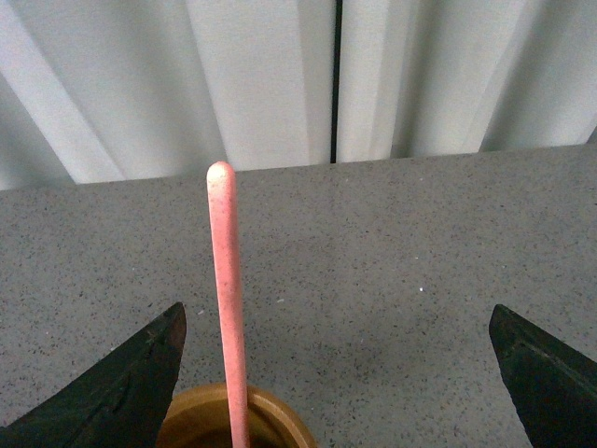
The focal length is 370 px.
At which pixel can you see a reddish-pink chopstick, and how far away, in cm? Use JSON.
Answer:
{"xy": [226, 290], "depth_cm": 11.1}

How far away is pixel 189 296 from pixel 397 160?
0.904ft

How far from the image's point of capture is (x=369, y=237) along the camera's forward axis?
355 millimetres

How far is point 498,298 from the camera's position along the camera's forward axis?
0.994ft

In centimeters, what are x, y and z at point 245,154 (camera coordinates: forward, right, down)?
(43.1, -6.2, -8.6)

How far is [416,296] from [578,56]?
0.310 m

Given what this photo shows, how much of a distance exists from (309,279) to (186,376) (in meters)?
0.124

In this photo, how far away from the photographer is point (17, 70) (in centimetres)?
33.7

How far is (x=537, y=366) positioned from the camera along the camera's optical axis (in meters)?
0.081

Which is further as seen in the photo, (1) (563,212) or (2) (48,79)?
(1) (563,212)

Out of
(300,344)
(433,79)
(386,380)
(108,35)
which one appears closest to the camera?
(386,380)

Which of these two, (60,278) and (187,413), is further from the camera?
(60,278)

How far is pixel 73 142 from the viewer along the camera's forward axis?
0.400 metres

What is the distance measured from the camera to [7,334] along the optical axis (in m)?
0.305

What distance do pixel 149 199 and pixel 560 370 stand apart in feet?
1.333

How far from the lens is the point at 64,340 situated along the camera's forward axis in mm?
298

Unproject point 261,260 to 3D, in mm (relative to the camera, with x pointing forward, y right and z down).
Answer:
(343, -35, 30)

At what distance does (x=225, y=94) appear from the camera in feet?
1.223
